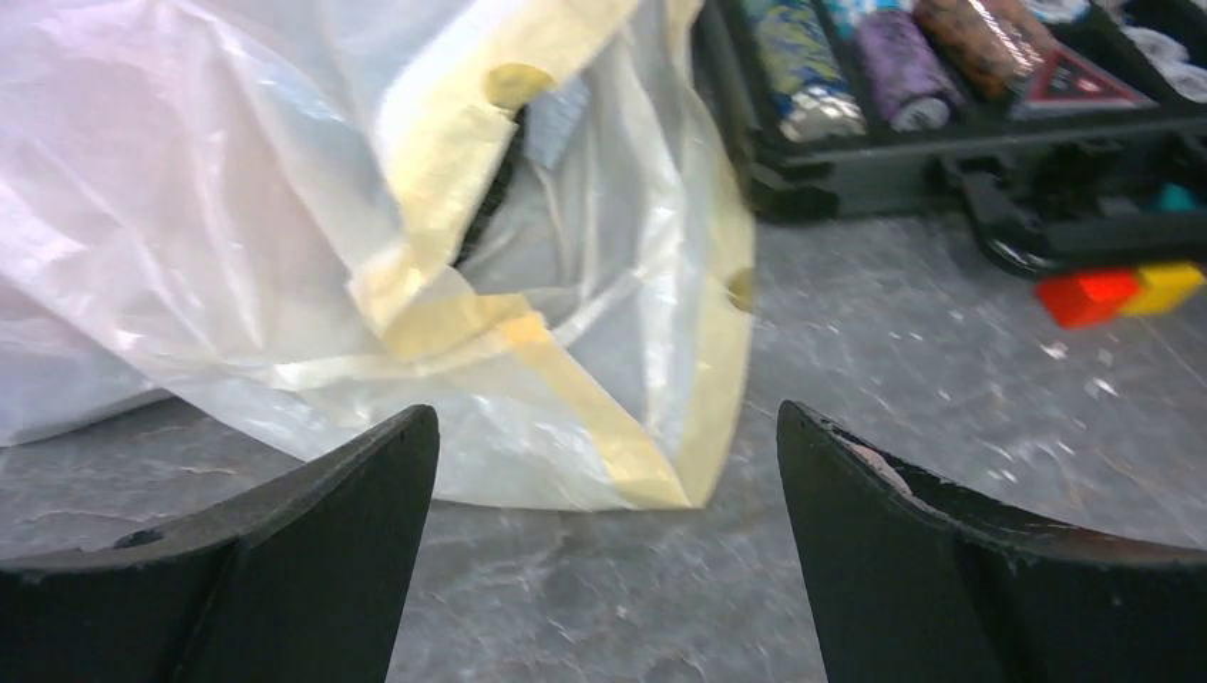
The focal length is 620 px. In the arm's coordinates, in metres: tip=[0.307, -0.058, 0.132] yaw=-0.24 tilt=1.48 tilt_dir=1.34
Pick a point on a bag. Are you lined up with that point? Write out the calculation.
Bag: pixel (254, 145)
Where the gripper would land if lowered straight down: (619, 557)
Error right in the image ≈ -0.128 m
Error up in the image ≈ 0.116 m
Image right, in the arm's axes = (cos(yaw), sin(yaw)) = (cos(-0.24), sin(-0.24)) = (0.971, -0.238)
Image up, in the arm's axes = (-sin(yaw), cos(yaw)) = (0.238, 0.971)
Move = error right · image right + error up · image up = -0.128 · (0.971, -0.238) + 0.116 · (0.238, 0.971) = (-0.097, 0.143) m
Target = tip + move = (0.307, -0.058) + (-0.097, 0.143) = (0.210, 0.085) m
Length of the move = √((-0.097)² + 0.143²) = 0.173 m
Lined up (within 0.02 m)? 0.173 ≥ 0.02, so no
